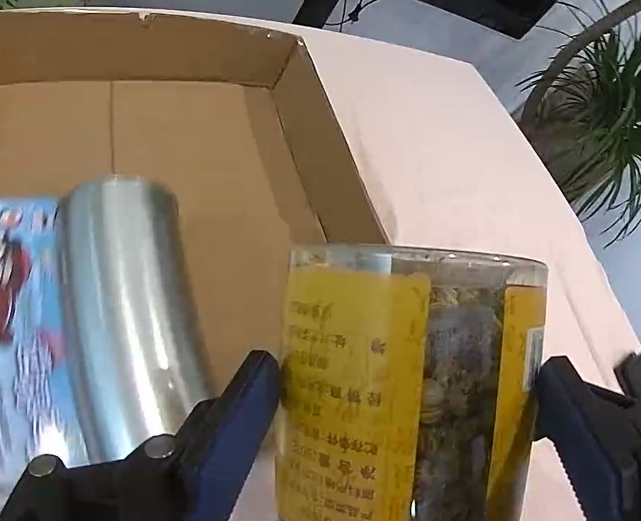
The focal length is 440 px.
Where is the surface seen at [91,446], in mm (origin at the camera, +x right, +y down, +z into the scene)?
(-118, 92, 186)

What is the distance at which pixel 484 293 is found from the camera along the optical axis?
91 millimetres

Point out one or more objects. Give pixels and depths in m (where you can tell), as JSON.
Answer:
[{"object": "clear jar", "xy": [355, 391]}, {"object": "silver cylinder", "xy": [133, 319], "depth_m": 0.203}, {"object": "open cardboard box", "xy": [83, 26], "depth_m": 0.291}]

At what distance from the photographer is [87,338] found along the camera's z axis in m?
0.199

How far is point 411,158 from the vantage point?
1.697ft

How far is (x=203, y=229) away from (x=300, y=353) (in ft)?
0.845

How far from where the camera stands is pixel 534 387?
0.099 metres

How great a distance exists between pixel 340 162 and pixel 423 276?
11.57 inches

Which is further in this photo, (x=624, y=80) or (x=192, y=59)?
(x=624, y=80)

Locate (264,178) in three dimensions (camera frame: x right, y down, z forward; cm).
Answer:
(-5.2, -7.3, 39.6)

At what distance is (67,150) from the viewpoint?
30.8 centimetres

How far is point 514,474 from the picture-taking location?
96mm

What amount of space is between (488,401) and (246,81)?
409mm

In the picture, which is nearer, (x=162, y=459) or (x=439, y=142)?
(x=162, y=459)

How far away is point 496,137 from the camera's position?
659 millimetres

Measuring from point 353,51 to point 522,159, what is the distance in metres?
0.333

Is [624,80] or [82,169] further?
[624,80]

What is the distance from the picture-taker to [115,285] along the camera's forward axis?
20.6cm
